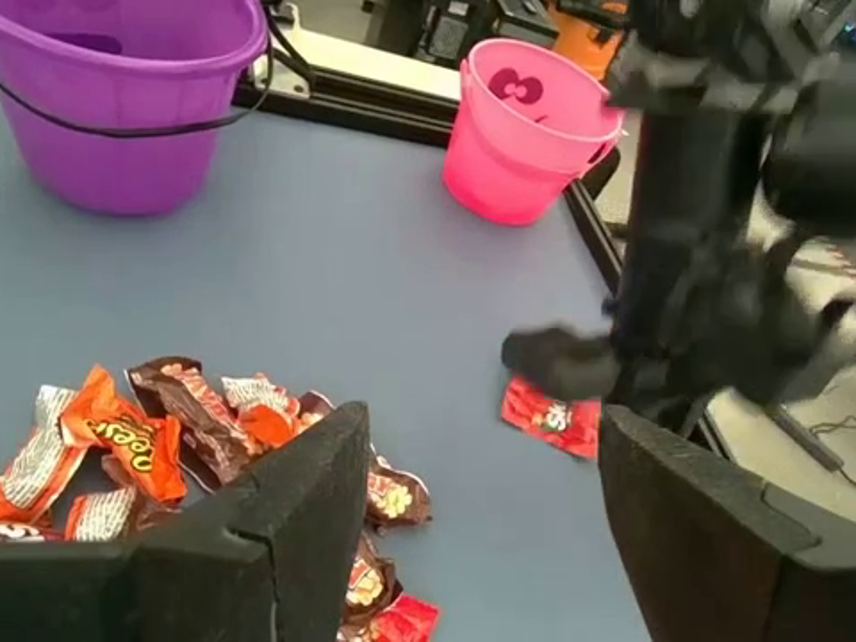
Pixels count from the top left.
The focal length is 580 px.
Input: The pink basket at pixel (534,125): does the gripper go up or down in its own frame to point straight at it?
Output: up
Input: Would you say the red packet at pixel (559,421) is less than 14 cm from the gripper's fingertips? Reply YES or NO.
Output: NO
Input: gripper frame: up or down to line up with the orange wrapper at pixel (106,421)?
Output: down
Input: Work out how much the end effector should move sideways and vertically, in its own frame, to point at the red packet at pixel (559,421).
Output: right 7.8 cm / down 15.4 cm
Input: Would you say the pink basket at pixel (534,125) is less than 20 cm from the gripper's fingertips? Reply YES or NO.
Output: NO
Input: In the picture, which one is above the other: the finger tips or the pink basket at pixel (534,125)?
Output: the pink basket at pixel (534,125)
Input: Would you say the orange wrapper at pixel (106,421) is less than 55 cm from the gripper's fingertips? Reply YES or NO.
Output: YES
